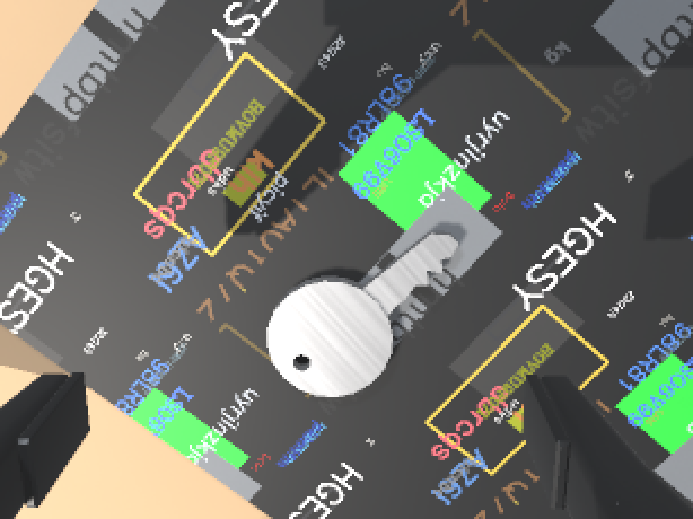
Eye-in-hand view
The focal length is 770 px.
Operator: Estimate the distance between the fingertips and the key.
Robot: 3.7 cm
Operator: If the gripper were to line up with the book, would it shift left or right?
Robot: right
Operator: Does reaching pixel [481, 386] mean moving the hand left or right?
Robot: right
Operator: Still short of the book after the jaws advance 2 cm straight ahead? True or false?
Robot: true
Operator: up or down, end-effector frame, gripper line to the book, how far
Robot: 4.6 cm up
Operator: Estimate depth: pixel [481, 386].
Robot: 17.7 cm
